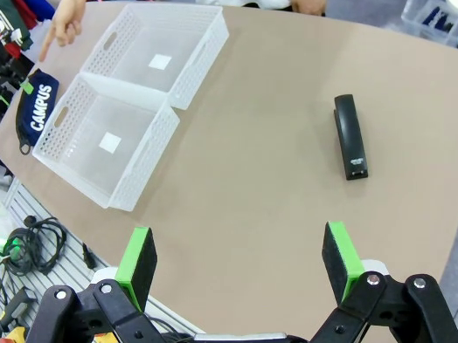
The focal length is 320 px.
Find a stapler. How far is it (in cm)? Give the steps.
Position in the image: (350, 137)
Endpoints: (342, 95), (357, 178)
Apparent size = sqrt((357 - 342)**2 + (178 - 95)**2) = 84 px
Physical size ~ 11.9 cm
Depth = focal length * physical size / apparent size = 320 * 11.9 / 84 = 45.3 cm
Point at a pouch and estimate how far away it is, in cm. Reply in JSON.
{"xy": [38, 110], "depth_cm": 72.0}
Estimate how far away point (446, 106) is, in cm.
42.9
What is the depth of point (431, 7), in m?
1.461
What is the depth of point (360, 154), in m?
0.411
